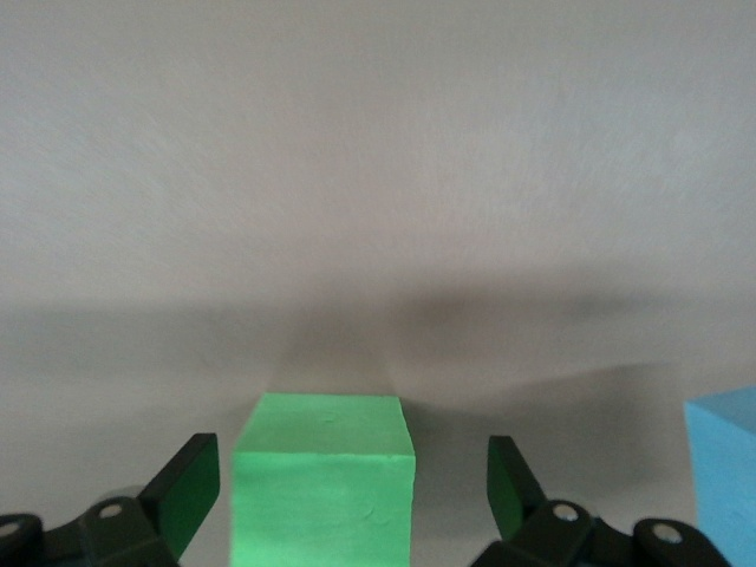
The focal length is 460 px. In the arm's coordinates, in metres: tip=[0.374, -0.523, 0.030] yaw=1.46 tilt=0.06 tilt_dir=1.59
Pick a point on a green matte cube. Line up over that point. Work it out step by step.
Green matte cube: pixel (325, 484)
Where the gripper would land: (353, 461)
Offset right in the image ~ -0.008 m
Offset up in the image ~ 0.003 m
Image right, in the arm's axes = (cos(yaw), sin(yaw)) = (cos(1.46), sin(1.46)) = (0.111, 0.994)
Image up, in the arm's axes = (-sin(yaw), cos(yaw)) = (-0.994, 0.111)
Move = offset right * image right + offset up * image up = -0.008 * (0.111, 0.994) + 0.003 * (-0.994, 0.111) = (-0.004, -0.008) m
Target = tip + move = (0.374, -0.523) + (-0.004, -0.008) = (0.370, -0.531) m
Length of the move = sqrt((-0.004)**2 + (-0.008)**2) = 0.009 m
Already lined up (within 0.02 m)? 0.009 < 0.02, so yes
